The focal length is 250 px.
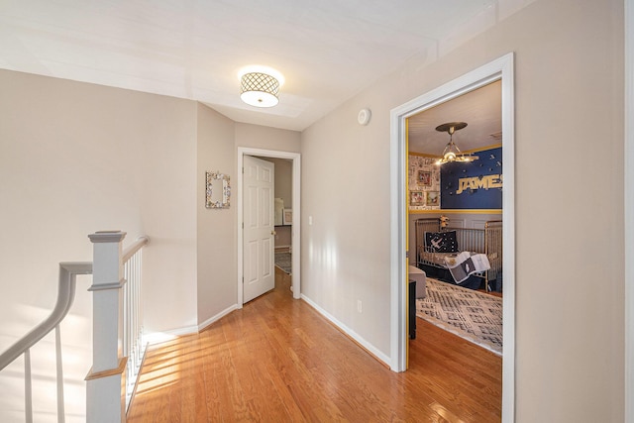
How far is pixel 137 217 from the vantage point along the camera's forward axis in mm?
2525

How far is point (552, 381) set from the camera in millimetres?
1188

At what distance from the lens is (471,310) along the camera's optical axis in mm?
3240

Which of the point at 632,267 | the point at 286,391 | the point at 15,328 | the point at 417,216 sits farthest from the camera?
the point at 417,216

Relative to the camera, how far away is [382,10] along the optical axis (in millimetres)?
1483

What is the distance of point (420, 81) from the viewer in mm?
1886

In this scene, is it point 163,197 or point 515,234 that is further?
point 163,197

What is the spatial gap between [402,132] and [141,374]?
9.62 feet

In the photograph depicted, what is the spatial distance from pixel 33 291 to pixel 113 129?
1631 mm

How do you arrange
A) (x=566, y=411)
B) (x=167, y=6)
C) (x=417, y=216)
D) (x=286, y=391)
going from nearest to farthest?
1. (x=566, y=411)
2. (x=167, y=6)
3. (x=286, y=391)
4. (x=417, y=216)

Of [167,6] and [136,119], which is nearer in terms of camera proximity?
[167,6]

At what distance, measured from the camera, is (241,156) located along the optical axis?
11.0 feet

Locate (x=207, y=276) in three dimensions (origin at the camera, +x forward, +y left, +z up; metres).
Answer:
(2.89, 1.26, -0.75)

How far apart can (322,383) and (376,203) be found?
1.52 m

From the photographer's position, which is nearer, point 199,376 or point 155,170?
point 199,376

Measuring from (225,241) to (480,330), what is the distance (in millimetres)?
3098

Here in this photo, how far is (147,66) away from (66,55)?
1.80 ft

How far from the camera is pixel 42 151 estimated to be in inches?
89.7

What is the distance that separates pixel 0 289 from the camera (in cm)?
218

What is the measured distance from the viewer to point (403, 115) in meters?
2.04

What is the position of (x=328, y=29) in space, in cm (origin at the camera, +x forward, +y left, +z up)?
(164, -7, 120)

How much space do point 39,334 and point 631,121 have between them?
7.75 feet

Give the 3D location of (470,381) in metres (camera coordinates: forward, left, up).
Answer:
(1.92, -1.17, -1.30)
